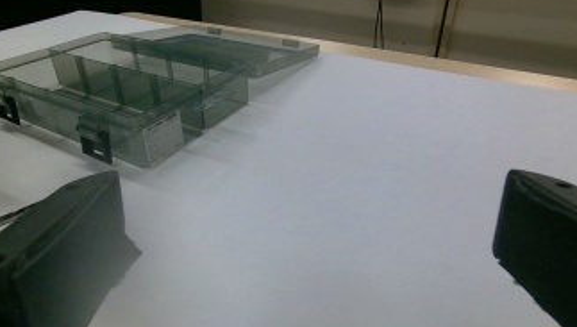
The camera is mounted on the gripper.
I'm checking: pixel 474,199 further than 0.4 m from the camera?
[1] No [2] Yes
[1] No
How far apart are pixel 281,209 and pixel 359,34 in real space, point to point?
[1] 1.485 m [2] 2.784 m
[1] 1.485 m
Pixel 225,247 from pixel 324,11, distance?
[1] 2.234 m [2] 1.546 m
[2] 1.546 m
How far away does pixel 281,209 sit from the point where this was shot?
[1] 0.115 m [2] 0.232 m [3] 0.943 m [4] 0.468 m
[2] 0.232 m
Estimate depth: pixel 68,197.
[1] 0.125 m [2] 0.026 m [3] 0.043 m [4] 0.074 m
[4] 0.074 m
Answer this for the image: pixel 359,34 closer to the camera than pixel 225,247?
[1] No [2] Yes
[1] No
how far away is pixel 443,192 from the camera in this shot
[1] 0.064 m [2] 0.245 m [3] 0.125 m
[2] 0.245 m
